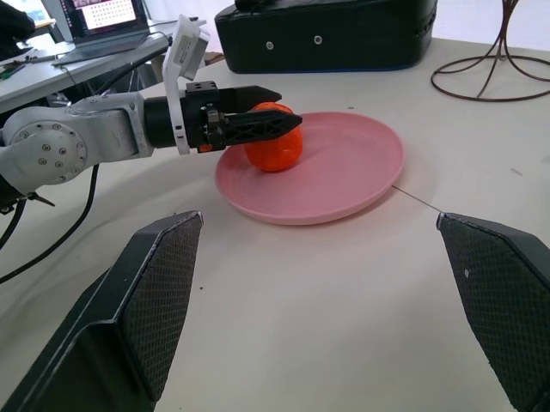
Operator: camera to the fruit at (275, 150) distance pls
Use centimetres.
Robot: 35.6 centimetres
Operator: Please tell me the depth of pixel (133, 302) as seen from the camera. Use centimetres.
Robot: 6.2 centimetres
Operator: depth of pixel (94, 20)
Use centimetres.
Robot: 140.2 centimetres
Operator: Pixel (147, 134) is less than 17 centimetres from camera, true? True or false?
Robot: False
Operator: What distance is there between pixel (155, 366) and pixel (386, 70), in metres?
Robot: 0.588 metres
